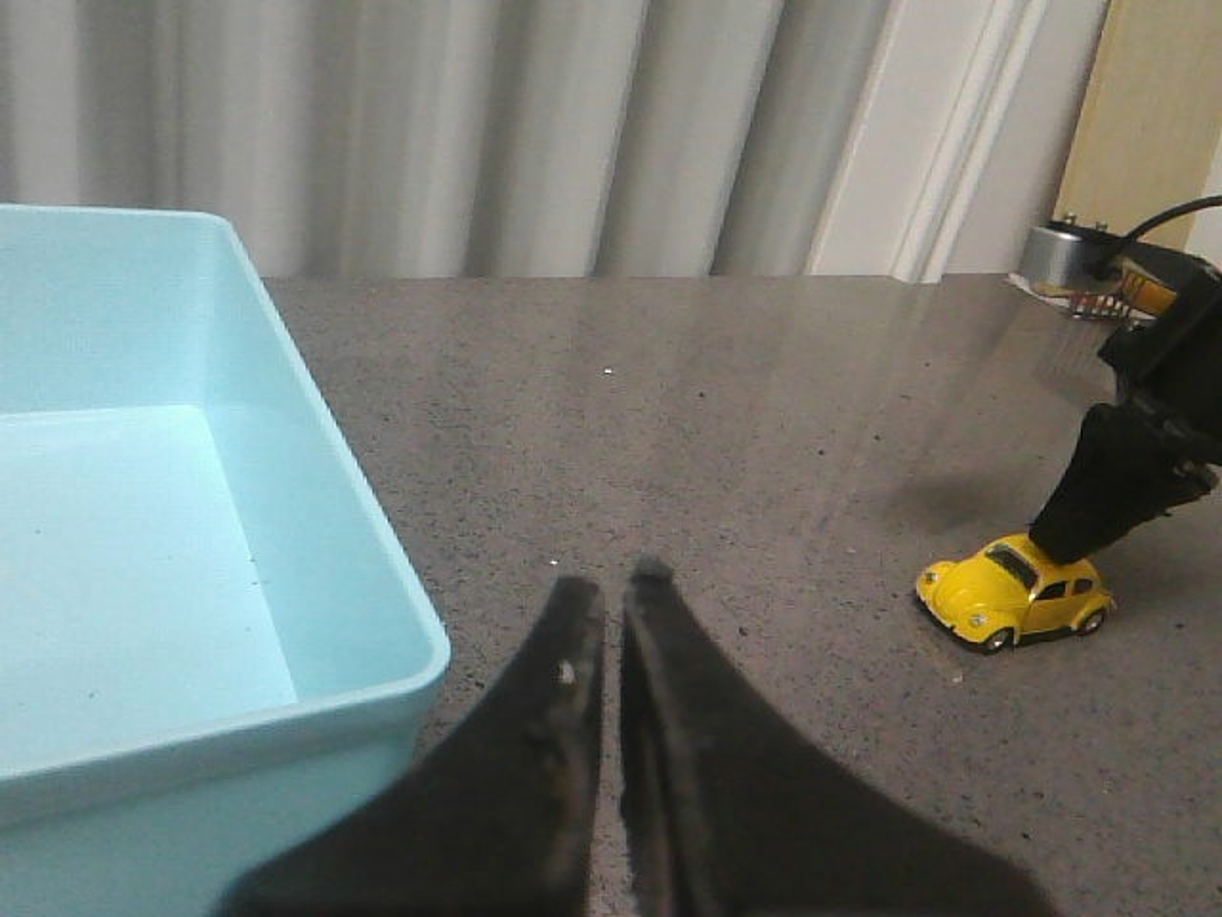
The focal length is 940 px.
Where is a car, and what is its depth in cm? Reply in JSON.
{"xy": [1003, 597], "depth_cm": 44.4}
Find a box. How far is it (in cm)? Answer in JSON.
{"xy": [226, 650], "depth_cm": 33.5}
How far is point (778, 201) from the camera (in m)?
0.88
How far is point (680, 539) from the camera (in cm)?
48.1
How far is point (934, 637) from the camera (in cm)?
46.0
